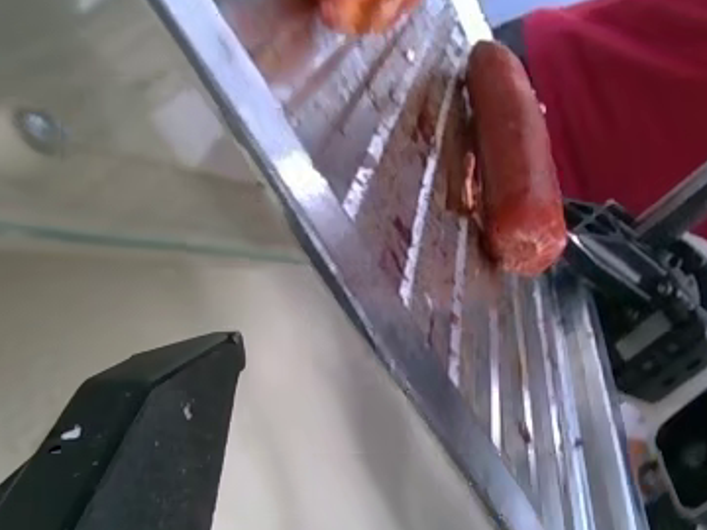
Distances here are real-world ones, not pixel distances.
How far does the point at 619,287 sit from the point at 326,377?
12.0 centimetres

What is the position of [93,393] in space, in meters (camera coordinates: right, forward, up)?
(-0.025, 0.078, -0.013)

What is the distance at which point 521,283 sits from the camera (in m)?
0.185

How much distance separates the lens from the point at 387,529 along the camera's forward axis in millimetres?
296

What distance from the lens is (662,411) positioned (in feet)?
0.783

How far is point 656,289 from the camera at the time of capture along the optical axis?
237 millimetres

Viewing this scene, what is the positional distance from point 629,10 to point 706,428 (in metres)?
0.730

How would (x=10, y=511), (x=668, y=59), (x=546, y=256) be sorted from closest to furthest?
1. (x=10, y=511)
2. (x=546, y=256)
3. (x=668, y=59)

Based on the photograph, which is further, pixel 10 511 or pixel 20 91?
pixel 20 91

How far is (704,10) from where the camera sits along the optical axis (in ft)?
2.633

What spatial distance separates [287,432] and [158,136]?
106mm

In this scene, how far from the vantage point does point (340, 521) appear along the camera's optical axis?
0.269 metres

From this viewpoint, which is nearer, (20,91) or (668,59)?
(20,91)

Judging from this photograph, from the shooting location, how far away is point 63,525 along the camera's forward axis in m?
0.062

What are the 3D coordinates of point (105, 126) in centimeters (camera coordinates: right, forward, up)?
(-7.2, 23.7, 4.0)

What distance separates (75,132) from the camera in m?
0.225

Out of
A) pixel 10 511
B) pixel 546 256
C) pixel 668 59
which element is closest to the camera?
pixel 10 511

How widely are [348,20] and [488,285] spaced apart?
6.0 centimetres

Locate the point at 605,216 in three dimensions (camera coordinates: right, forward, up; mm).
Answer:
(83, 248, 16)

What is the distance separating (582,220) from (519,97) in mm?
54

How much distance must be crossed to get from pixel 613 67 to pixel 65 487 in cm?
85.8

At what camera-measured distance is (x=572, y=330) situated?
0.659 feet
